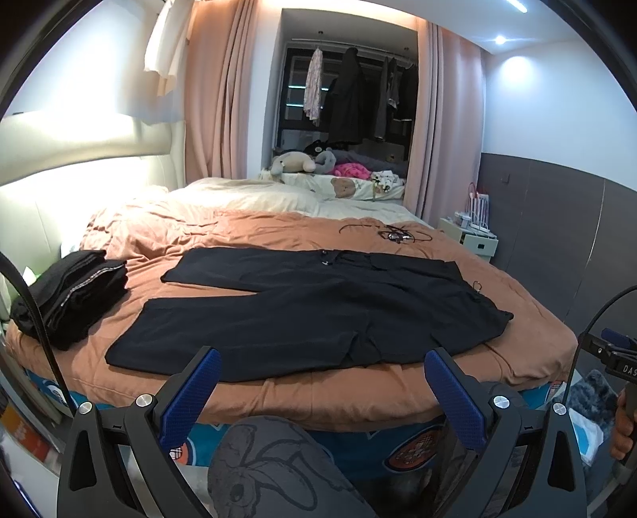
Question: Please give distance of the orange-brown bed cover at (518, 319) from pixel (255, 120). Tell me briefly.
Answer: roughly 194.5cm

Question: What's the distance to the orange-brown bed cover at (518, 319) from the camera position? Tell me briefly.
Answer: The depth is 53.7cm.

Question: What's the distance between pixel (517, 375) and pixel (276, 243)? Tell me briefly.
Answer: They're about 80.0cm apart.

